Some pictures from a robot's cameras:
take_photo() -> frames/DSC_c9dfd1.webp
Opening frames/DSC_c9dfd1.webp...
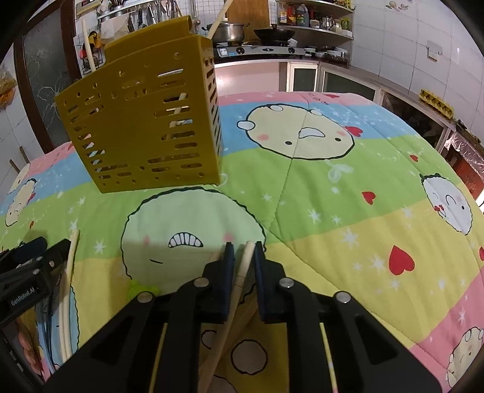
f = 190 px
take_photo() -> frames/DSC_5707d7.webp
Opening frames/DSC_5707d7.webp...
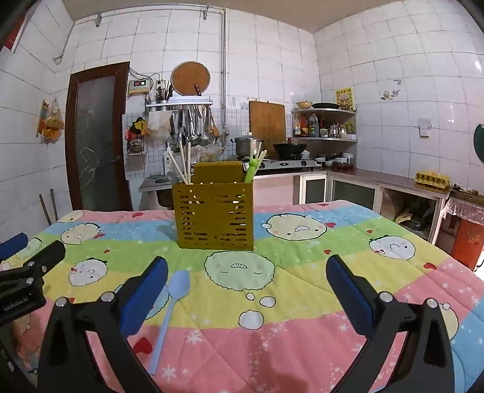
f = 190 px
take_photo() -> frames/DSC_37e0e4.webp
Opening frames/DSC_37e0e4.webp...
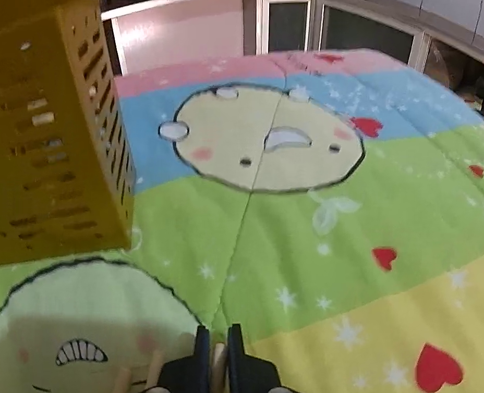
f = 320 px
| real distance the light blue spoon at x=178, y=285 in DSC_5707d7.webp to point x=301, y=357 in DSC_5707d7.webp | 0.193m |
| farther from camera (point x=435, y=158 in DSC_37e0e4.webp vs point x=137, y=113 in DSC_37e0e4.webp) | point x=137, y=113 in DSC_37e0e4.webp |
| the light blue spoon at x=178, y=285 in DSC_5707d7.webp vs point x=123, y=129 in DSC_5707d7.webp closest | the light blue spoon at x=178, y=285 in DSC_5707d7.webp |
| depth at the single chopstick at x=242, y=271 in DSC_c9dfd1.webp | 0.111m |
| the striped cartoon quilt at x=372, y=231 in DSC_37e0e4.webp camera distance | 0.169m |
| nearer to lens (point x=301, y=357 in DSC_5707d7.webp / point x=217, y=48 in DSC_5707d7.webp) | point x=301, y=357 in DSC_5707d7.webp |
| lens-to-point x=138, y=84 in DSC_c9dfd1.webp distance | 0.101m |
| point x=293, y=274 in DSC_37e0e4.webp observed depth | 0.153m |
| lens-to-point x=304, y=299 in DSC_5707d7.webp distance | 0.215m |
